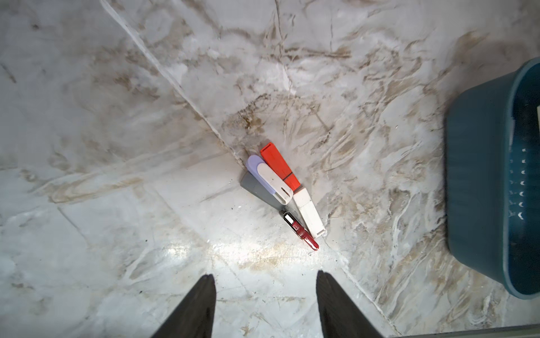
claw tip to the white flash drive at (302, 200) distance: 12 centimeters
